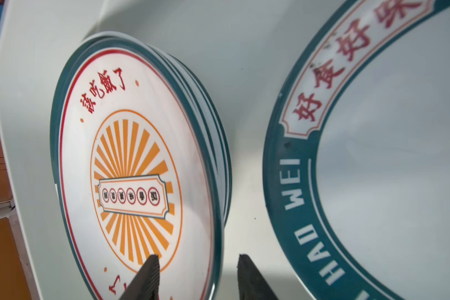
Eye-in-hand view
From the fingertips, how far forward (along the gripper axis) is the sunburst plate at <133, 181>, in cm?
Roughly 5.9 cm.
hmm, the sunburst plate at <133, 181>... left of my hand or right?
Left.
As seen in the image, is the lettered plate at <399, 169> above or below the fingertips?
Above.
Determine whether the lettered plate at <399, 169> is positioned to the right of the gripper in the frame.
Yes.
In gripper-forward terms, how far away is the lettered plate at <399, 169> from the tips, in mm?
Roughly 15 mm.
